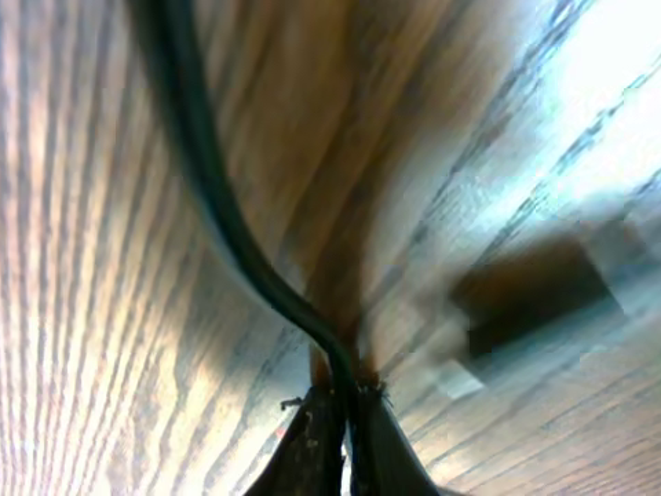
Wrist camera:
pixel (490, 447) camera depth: 4.1 inches
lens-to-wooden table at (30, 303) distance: 3.3 inches
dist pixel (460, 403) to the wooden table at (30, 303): 3.4 inches
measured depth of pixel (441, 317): 3.0 inches
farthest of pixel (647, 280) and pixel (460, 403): Pixel (460, 403)
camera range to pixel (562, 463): 4.3 inches
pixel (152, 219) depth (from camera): 2.7 inches
